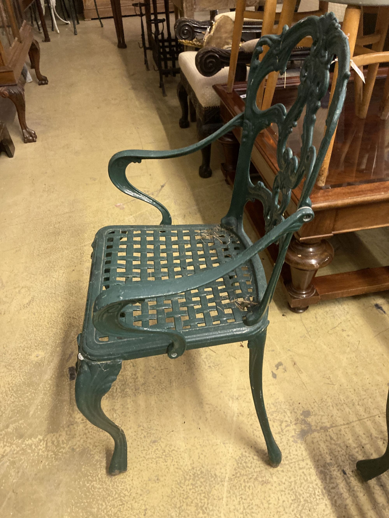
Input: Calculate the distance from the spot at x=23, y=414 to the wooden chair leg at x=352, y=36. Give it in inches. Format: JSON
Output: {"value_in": 43.7}
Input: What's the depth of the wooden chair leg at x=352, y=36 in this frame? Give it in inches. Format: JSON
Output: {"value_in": 43.5}
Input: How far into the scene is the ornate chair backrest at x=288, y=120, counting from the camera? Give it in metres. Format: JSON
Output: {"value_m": 0.928}
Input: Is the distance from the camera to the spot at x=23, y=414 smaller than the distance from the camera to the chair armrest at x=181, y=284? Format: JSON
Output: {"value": false}
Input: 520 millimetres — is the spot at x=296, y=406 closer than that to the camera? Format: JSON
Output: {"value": false}
